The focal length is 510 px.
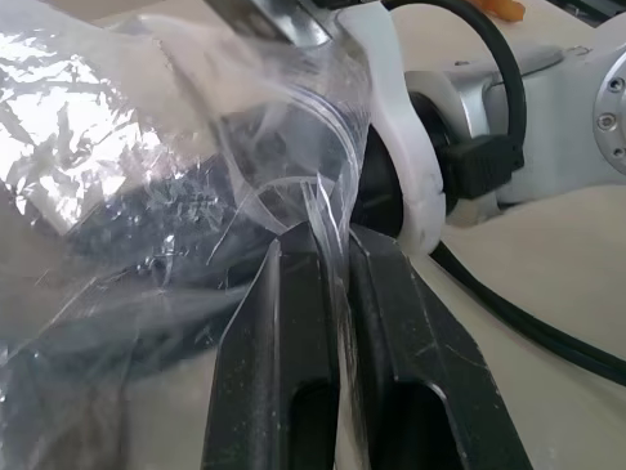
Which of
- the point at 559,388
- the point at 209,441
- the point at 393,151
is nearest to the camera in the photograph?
the point at 209,441

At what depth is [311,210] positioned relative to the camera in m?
0.10

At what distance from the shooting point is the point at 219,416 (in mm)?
60

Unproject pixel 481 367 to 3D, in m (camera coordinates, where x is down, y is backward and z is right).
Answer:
(0.017, -0.065, 0.021)

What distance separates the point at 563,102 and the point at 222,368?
15.7 cm

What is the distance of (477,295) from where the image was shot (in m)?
0.22

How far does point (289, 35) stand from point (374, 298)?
96 mm

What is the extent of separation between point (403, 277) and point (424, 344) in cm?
1.3

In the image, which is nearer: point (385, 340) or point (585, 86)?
point (385, 340)

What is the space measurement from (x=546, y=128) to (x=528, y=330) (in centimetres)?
8.4

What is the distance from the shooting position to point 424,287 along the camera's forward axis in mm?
76

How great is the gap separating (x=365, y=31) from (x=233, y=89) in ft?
0.14

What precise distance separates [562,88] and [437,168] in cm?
5.9

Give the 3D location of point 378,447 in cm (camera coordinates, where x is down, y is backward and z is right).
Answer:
(2.7, -6.7, 0.8)

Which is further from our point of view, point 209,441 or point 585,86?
point 585,86

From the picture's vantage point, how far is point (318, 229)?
0.286ft

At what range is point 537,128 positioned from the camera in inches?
6.85

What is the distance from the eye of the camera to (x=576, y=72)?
0.559 ft

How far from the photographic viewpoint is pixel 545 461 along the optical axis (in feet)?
0.58

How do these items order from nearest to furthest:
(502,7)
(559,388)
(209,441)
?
(209,441)
(559,388)
(502,7)

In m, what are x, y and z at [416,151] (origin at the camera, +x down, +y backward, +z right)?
(-0.024, -0.147, 0.030)

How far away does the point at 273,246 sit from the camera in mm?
83
